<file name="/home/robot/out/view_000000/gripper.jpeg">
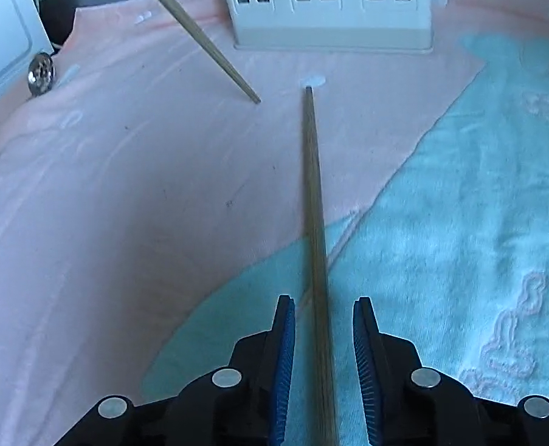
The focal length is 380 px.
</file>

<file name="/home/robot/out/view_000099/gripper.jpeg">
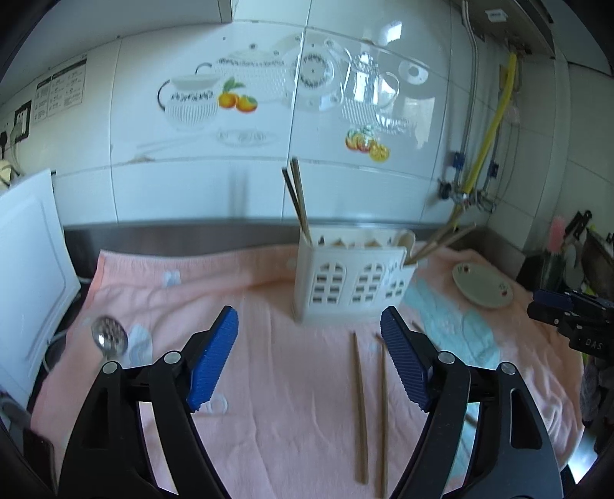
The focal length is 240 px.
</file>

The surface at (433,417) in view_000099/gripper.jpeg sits 4.5 cm from the camera.
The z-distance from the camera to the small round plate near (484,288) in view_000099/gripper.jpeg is 47.9 cm.
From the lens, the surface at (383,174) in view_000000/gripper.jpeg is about 18.7 cm away.
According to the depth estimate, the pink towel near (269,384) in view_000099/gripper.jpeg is 25.6 cm from the camera.
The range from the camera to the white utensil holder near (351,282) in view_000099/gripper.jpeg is 33.0 cm.
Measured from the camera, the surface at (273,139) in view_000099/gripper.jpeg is 35.9 cm away.
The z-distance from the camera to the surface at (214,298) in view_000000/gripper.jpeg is 15.9 cm.
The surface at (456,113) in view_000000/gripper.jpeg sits 21.0 cm from the camera.
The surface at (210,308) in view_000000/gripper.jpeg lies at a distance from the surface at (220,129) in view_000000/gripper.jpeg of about 13.4 cm.
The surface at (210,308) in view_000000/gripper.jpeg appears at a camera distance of 15.6 cm.
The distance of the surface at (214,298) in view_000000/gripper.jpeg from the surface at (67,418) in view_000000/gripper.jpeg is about 9.0 cm.
